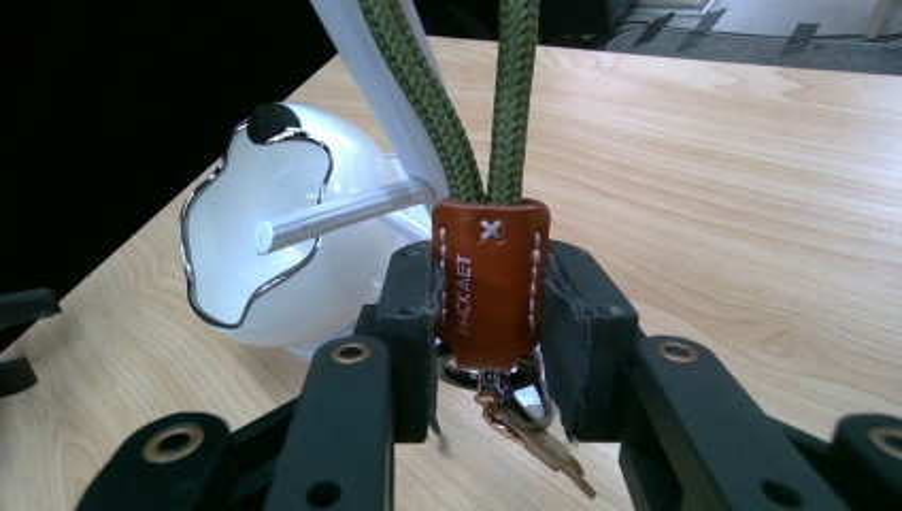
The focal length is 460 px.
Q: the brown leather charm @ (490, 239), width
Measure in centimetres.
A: 1.8 cm
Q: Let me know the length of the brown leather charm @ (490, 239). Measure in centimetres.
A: 3.1 cm
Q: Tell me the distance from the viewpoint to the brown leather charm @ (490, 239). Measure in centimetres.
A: 8.0 cm
